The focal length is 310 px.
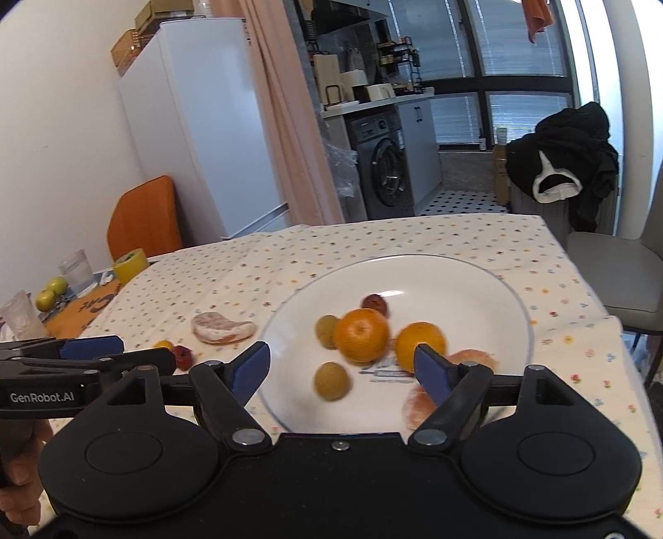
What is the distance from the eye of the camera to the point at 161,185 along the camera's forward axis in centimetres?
103.0

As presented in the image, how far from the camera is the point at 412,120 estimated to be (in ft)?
6.718

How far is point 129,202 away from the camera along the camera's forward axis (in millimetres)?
1102

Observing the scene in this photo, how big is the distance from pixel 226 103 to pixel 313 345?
1.043 meters

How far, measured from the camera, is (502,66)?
1819 mm

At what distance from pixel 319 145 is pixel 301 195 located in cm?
23.1

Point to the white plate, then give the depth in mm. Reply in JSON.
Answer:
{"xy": [456, 274], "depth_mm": 267}

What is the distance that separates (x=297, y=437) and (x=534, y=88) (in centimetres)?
272.8

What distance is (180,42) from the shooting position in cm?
73.2

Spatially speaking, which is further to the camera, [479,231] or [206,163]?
[206,163]

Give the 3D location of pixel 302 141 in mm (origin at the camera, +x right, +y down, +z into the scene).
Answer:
(-161, -549, 1193)

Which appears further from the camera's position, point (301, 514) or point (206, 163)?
point (206, 163)

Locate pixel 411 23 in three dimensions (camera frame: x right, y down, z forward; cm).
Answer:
(62.8, -224.8, 204.5)

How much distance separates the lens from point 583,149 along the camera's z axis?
69.8 cm

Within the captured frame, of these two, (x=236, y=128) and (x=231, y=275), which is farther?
(x=236, y=128)

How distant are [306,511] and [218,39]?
4.281 ft

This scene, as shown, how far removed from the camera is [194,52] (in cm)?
78.9

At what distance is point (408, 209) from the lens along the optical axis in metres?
2.106
